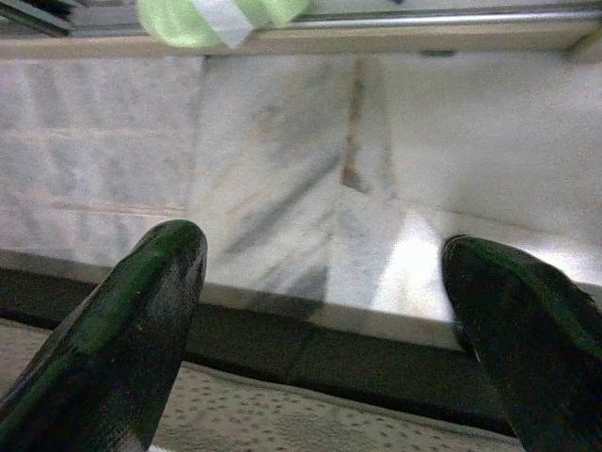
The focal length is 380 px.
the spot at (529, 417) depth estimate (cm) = 7.0
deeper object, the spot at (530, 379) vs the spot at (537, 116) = spot at (537, 116)
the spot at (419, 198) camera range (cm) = 64.8
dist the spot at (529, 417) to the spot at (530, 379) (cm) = 0.7
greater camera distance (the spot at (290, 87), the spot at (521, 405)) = spot at (290, 87)
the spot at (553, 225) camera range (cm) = 60.6
